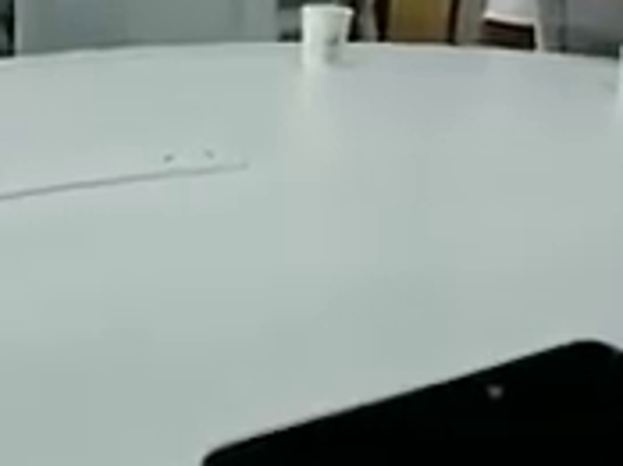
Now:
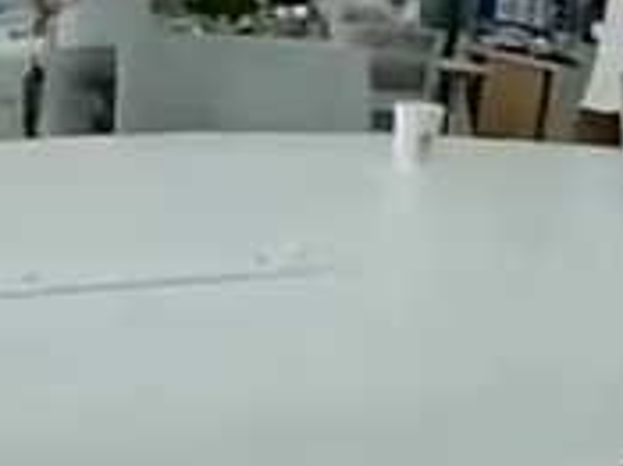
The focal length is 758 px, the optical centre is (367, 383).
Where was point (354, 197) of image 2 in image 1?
[262, 98]
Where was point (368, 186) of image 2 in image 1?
[277, 87]
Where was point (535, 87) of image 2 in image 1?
[443, 1]
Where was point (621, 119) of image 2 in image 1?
[533, 27]
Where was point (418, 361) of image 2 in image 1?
[336, 249]
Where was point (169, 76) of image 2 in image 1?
out of view
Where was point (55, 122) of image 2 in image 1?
out of view
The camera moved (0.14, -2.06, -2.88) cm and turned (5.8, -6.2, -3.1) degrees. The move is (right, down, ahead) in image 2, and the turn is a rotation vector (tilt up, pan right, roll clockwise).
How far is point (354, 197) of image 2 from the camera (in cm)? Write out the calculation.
Match in image 1: (262, 98)
Lens distortion: too large to triangulate
Estimated depth ≈ 87.0 cm
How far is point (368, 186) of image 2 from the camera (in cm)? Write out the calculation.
Match in image 1: (277, 87)
Lens distortion: too large to triangulate
Estimated depth ≈ 91.6 cm
